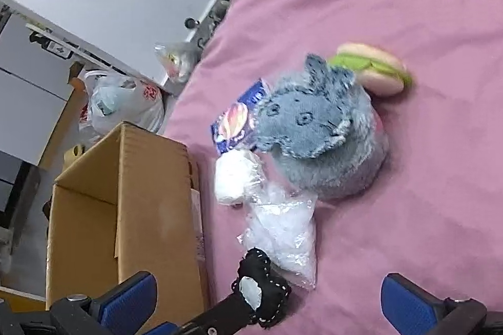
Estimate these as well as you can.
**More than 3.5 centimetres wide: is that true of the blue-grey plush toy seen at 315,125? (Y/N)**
Y

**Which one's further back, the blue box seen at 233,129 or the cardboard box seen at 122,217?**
The blue box

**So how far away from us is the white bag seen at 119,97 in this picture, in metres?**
About 1.220 metres

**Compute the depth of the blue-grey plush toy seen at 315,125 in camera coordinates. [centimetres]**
About 20.2 centimetres

